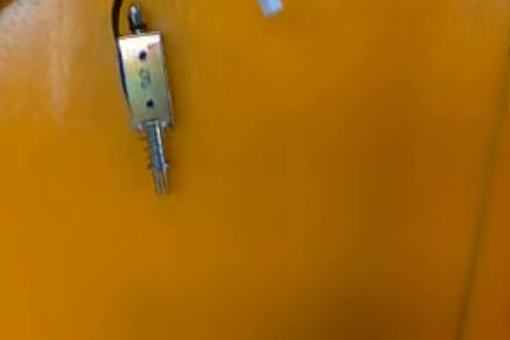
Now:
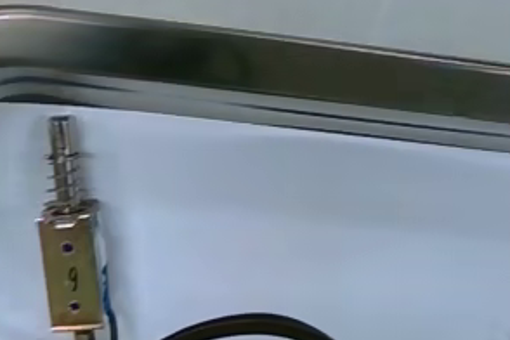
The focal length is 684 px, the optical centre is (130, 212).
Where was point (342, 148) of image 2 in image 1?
out of view
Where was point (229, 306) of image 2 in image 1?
out of view
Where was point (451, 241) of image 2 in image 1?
out of view
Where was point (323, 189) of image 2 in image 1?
out of view
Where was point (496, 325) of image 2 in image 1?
out of view
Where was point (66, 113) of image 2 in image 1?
out of view
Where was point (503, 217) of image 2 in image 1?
out of view
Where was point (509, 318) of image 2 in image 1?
out of view
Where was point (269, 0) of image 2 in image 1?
out of view
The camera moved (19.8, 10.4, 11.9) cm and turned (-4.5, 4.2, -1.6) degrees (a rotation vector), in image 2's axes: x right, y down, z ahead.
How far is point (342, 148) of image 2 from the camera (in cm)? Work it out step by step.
Match in image 1: out of view, so can't triangulate
Depth by eye ≈ 17.3 cm
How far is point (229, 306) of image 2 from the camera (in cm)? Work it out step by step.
Match in image 1: out of view, so can't triangulate
Depth by eye ≈ 18.6 cm
